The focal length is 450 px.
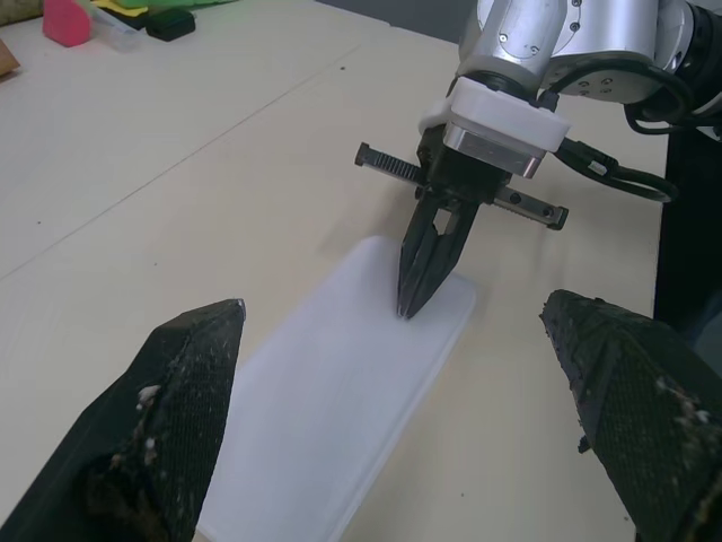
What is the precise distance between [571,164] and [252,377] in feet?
0.806

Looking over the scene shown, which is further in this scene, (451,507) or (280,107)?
(280,107)

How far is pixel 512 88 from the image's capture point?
21.5cm

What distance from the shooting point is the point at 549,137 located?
0.200 m

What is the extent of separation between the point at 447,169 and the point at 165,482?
0.690 ft

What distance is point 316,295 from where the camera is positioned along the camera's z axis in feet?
0.928

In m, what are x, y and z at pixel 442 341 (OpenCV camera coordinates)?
(0.050, 0.042, 0.271)

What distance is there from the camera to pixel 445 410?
9.64 inches

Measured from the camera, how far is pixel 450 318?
0.282 metres

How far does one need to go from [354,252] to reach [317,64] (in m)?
0.324

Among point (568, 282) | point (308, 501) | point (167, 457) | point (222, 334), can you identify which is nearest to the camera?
point (167, 457)

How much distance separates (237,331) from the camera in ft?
0.327

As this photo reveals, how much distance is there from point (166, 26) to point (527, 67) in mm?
484

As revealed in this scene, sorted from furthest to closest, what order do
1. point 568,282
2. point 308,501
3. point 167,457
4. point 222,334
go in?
point 568,282, point 308,501, point 222,334, point 167,457

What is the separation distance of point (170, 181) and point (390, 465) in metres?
0.277

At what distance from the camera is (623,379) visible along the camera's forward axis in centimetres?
7.3

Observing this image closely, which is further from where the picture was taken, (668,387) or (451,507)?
(451,507)

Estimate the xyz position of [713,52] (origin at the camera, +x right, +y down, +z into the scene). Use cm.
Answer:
(20.3, -12.8, 25.3)

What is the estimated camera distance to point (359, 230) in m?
0.331

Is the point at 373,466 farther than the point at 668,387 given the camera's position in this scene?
Yes

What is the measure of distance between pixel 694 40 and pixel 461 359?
226 mm

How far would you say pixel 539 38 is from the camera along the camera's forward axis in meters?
0.217

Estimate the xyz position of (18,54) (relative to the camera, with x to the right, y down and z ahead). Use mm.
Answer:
(-380, -243, 486)
